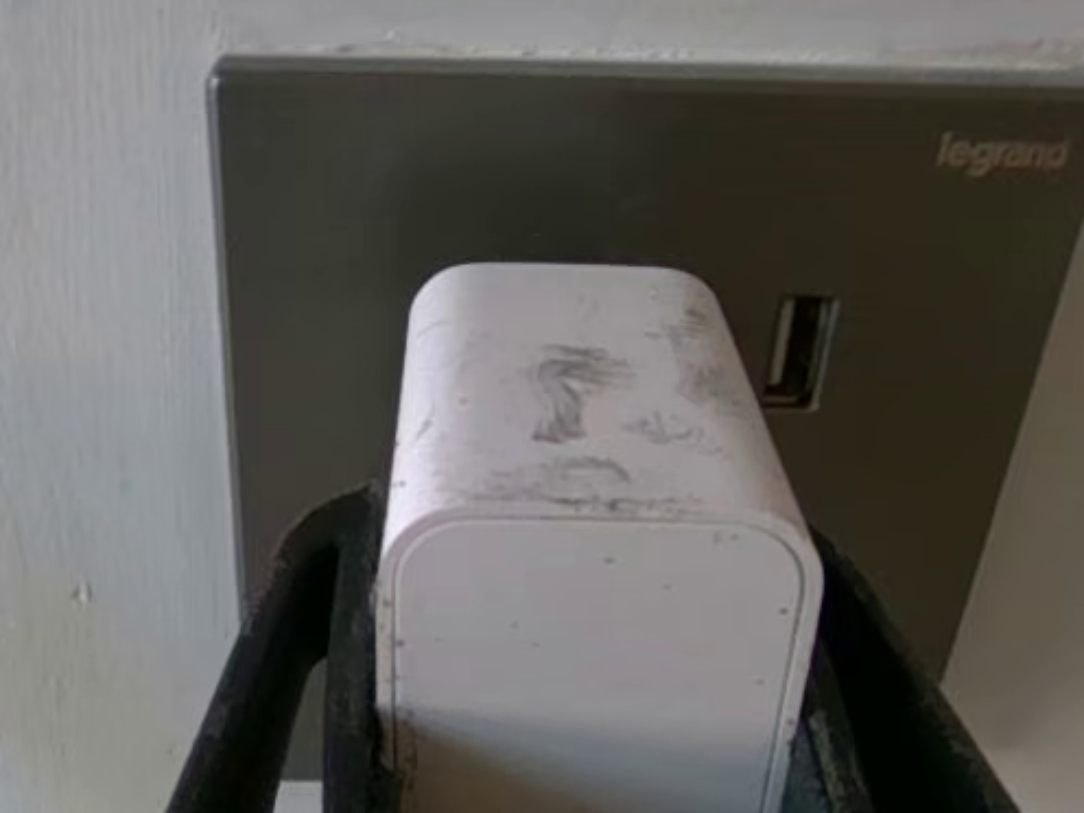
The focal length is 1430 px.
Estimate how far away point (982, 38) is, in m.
0.146
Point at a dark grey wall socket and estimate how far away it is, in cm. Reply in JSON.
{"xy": [866, 199], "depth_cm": 14.7}
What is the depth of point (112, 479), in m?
0.171
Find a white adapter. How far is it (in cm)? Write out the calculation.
Pixel: (595, 560)
Endpoints: (376, 672), (802, 687)
Size in pixels = sqrt((802 - 376)^2 + (687 - 672)^2) = 426 px
True size ≈ 3.1 cm
Distance = focal length * true size / size in pixels = 1430 * 3.1 / 426 = 10.4 cm
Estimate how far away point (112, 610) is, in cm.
18.2
